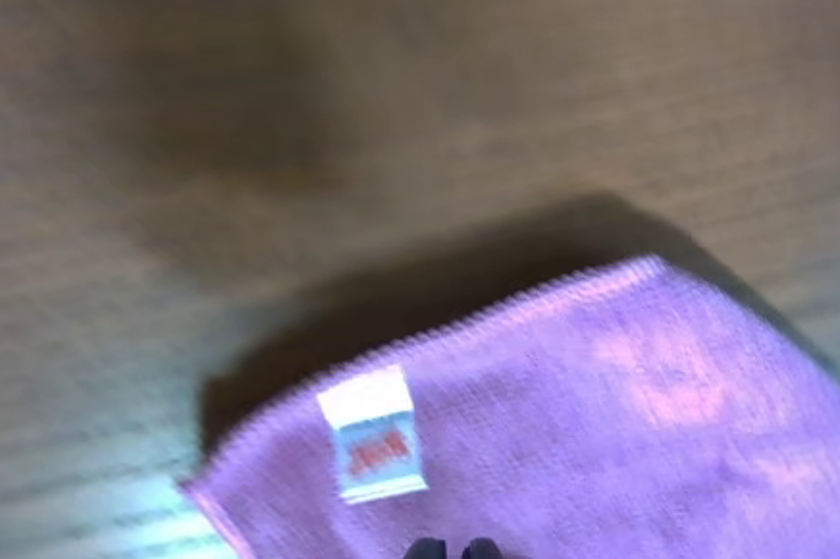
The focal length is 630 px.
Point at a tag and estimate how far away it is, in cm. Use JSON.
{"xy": [365, 403], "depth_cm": 15.8}
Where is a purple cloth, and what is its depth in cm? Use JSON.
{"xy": [738, 542], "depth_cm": 20.3}
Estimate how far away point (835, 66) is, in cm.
17.1
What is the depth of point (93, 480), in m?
0.146
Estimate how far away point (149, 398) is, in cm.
14.4
